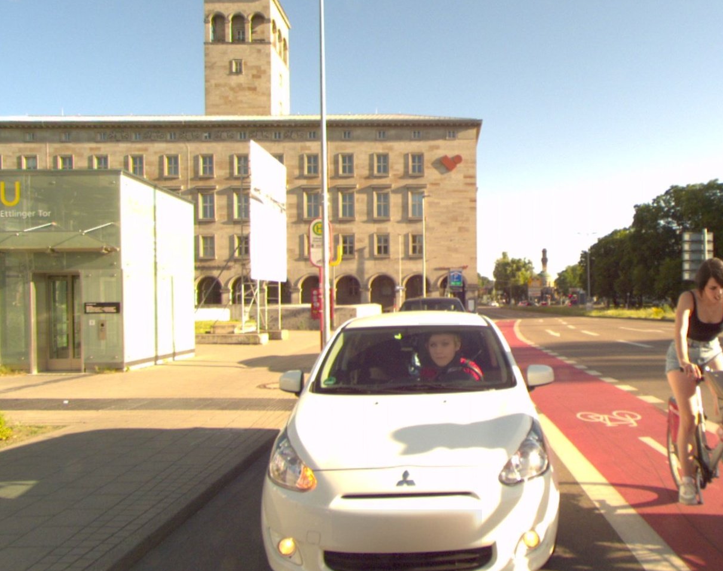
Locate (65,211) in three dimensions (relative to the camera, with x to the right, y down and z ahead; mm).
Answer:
(-5898, -1489, 12504)

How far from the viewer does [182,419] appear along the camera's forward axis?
7.87 metres

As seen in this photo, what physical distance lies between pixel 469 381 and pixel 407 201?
2075 inches

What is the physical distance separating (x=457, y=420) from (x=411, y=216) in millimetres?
53686

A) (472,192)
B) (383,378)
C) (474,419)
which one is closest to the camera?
(474,419)

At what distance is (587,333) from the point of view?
22513mm

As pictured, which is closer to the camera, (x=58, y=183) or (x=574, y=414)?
(x=574, y=414)

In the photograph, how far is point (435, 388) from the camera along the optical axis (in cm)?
437

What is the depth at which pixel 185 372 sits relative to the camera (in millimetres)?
12947

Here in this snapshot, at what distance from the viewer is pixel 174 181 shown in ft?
197

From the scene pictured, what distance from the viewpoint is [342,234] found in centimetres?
5718

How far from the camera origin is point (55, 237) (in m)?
12.6

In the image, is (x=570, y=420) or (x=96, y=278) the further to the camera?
(x=96, y=278)

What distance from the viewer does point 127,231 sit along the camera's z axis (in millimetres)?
12596

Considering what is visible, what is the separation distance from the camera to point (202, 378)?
39.4 feet

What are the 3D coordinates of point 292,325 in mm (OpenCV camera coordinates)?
(-3210, 2078, 28961)

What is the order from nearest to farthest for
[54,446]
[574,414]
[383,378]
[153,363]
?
[383,378], [54,446], [574,414], [153,363]

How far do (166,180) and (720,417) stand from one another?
204 ft

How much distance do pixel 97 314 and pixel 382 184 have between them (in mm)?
46075

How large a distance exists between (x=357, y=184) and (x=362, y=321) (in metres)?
30.2

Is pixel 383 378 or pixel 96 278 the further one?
pixel 96 278

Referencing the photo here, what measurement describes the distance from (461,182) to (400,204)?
6629 mm

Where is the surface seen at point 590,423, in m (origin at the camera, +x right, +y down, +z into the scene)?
(3.07, 1.83, 6.77)
